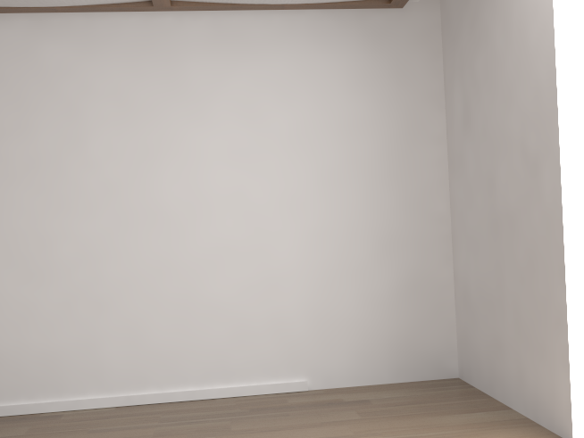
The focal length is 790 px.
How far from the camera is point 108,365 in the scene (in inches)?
193

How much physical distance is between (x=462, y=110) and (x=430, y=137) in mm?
383

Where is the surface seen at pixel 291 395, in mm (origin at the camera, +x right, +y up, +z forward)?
(-3, -1101, 4890)

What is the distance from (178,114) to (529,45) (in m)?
2.22

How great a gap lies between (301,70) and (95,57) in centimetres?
126

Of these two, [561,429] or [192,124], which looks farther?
[192,124]

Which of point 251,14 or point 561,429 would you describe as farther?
point 251,14

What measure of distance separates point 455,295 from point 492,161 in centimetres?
114

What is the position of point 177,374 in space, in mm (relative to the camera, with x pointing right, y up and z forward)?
(-714, -970, 4945)

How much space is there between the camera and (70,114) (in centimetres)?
493

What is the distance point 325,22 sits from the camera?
509 centimetres

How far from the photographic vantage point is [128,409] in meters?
4.81

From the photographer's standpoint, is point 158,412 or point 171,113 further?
point 171,113

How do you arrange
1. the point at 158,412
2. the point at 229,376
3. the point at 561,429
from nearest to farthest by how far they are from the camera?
the point at 561,429 → the point at 158,412 → the point at 229,376

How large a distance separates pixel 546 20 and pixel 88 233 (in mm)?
2918

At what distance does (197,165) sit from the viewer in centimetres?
499

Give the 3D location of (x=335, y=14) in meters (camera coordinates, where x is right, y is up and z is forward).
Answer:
(0.28, 1.30, 5.10)

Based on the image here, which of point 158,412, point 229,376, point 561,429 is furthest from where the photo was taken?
point 229,376

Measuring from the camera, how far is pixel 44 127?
4912 mm

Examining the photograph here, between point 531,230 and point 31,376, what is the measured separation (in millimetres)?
3083

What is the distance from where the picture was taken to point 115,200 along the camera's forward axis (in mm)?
4941

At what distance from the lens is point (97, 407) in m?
4.88

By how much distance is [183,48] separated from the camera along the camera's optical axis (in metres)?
5.00
